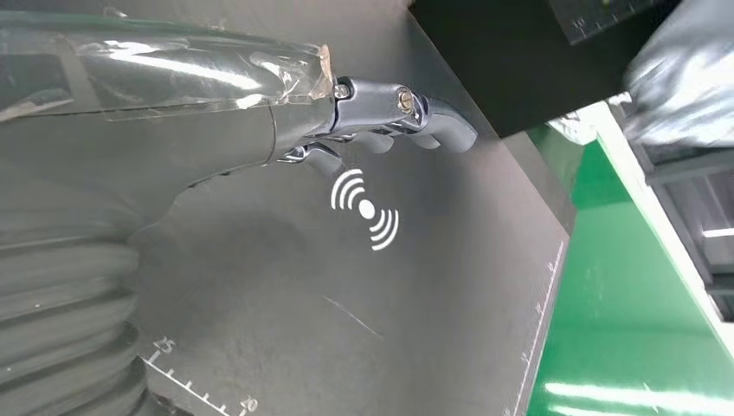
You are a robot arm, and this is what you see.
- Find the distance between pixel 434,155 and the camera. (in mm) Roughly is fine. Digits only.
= 275
